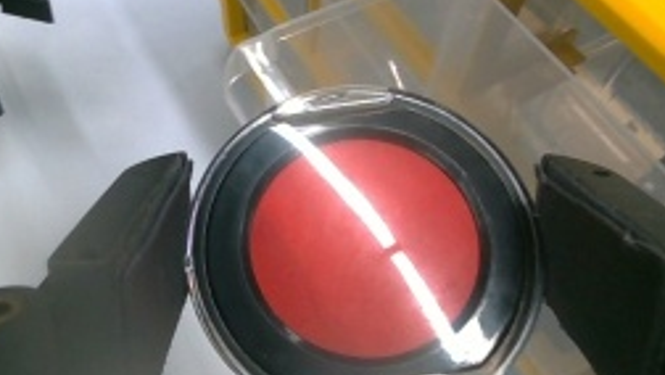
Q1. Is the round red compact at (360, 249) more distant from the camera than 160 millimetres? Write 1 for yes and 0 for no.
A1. 0

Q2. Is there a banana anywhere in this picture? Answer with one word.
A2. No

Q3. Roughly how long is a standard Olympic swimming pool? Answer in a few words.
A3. About 50 metres.

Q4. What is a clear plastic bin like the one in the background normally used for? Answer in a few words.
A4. Storing or holding items.

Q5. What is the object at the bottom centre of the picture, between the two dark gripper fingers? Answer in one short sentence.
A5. It is a round black case with a clear lid and a red disc inside, like a makeup compact.

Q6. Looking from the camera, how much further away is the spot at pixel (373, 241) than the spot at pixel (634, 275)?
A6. 21 millimetres

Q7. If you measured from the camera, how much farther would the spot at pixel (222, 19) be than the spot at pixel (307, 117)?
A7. 388 millimetres

